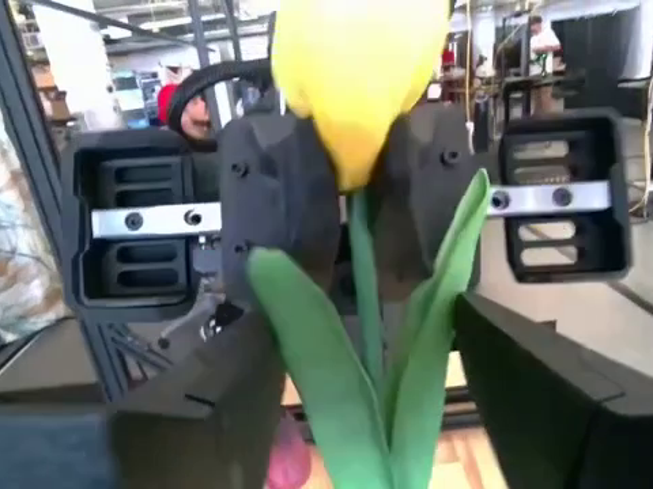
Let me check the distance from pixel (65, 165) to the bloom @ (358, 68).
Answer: 4 in
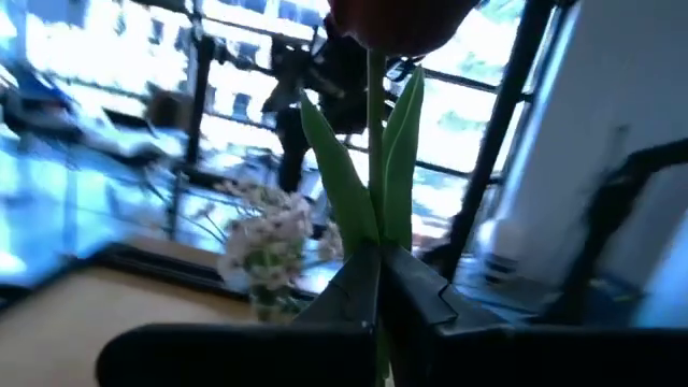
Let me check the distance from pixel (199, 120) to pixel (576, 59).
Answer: 120 in
